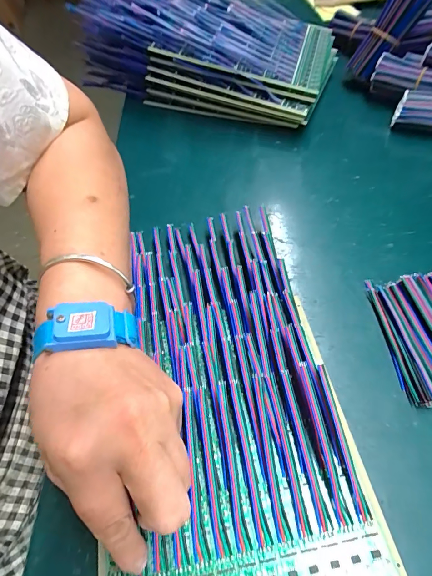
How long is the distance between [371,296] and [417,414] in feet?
0.32

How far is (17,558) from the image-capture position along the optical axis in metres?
0.21

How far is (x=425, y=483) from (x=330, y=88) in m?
0.52

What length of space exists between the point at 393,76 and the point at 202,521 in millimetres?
550

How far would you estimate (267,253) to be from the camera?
11.27 inches

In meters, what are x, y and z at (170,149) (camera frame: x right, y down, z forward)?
(-0.054, -0.161, 0.414)

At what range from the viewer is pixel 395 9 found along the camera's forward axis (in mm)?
447

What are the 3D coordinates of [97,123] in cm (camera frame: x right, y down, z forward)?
(-9.7, -13.4, 29.1)

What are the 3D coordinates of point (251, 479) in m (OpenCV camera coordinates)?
(0.023, 0.120, 0.195)

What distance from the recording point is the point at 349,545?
0.17m

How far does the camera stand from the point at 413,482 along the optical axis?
0.627ft

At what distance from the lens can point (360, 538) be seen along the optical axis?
0.571 feet

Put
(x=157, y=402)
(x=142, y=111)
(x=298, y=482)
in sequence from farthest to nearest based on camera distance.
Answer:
(x=142, y=111)
(x=298, y=482)
(x=157, y=402)

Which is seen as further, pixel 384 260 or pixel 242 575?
pixel 384 260

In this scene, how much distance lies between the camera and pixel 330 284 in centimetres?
29.1

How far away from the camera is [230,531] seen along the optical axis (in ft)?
0.59

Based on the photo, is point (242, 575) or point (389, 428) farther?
point (389, 428)

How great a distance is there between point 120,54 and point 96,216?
288mm

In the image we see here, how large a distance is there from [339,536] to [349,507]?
0.055ft

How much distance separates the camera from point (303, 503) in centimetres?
18.7

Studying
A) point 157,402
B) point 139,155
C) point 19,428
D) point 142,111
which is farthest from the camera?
point 142,111

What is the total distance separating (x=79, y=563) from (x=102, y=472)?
88mm

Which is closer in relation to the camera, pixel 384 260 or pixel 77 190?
pixel 77 190
